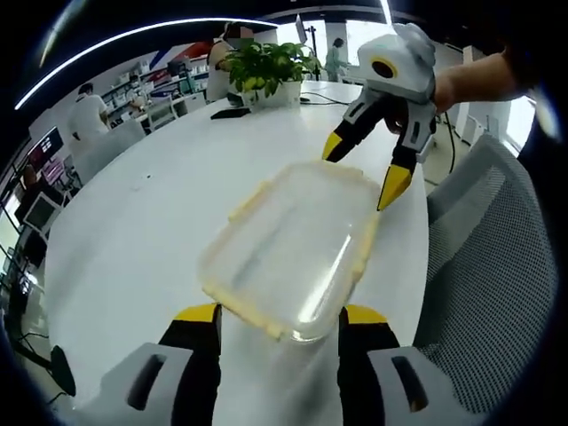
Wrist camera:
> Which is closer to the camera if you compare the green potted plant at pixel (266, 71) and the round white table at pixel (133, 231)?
round white table
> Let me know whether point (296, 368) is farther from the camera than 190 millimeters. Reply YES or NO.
NO.
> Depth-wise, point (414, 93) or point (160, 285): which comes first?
point (414, 93)
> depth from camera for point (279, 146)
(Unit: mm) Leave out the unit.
398
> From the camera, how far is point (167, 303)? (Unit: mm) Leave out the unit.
173
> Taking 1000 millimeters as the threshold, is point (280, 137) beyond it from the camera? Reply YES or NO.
NO.
